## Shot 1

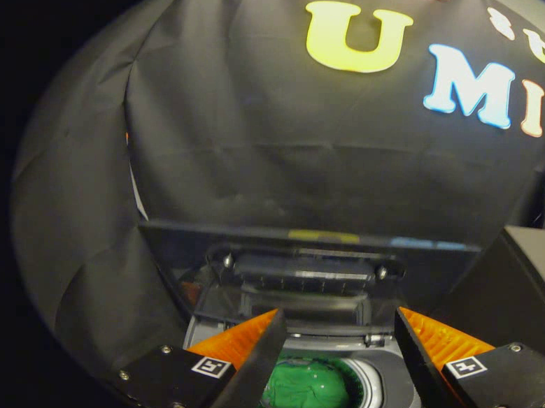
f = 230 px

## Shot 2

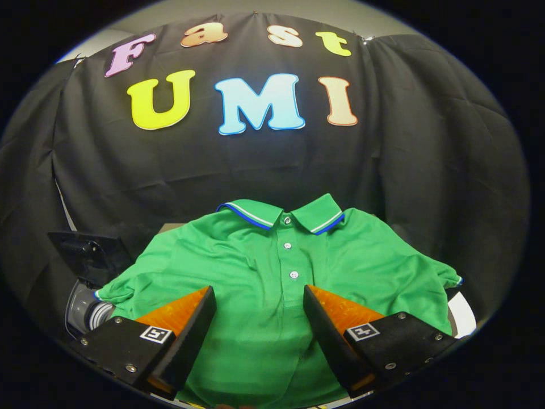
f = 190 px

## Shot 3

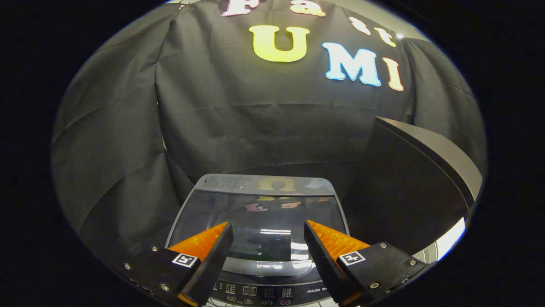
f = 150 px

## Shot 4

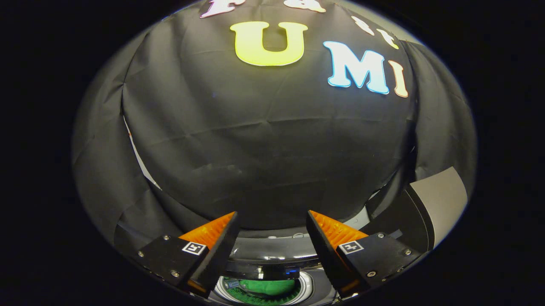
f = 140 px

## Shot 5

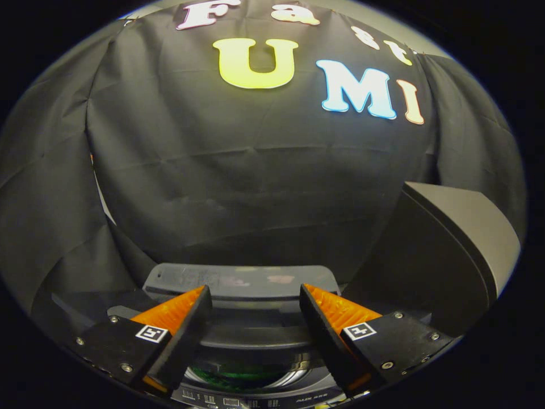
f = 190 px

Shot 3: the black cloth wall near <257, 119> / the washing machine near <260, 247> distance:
64 centimetres
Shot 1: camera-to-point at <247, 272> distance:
21 centimetres
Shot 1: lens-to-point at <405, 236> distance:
73 centimetres
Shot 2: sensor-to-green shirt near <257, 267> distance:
19 centimetres
